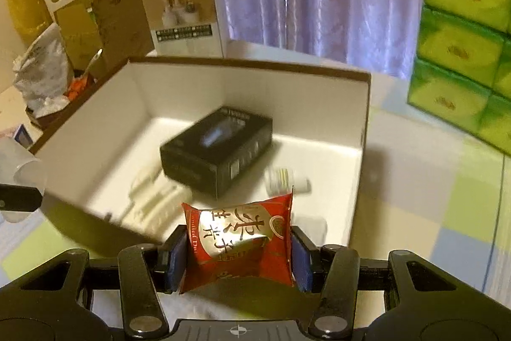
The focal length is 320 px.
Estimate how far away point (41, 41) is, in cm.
98.4
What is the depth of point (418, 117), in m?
0.432
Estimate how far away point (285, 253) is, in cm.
12.6
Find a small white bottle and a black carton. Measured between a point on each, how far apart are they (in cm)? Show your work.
Small white bottle: pixel (279, 180), depth ≈ 35.1 cm
Black carton: pixel (216, 149), depth ≈ 33.9 cm
Gap across the image ≈ 7.8 cm
Depth gap = 35.1 − 33.9 = 1.2 cm
Total distance = √(gap across the image² + depth gap²) = √(7.8² + 1.2²) = 7.9 cm
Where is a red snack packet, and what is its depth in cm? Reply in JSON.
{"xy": [246, 239], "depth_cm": 12.5}
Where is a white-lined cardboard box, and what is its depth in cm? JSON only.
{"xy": [94, 153], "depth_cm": 40.8}
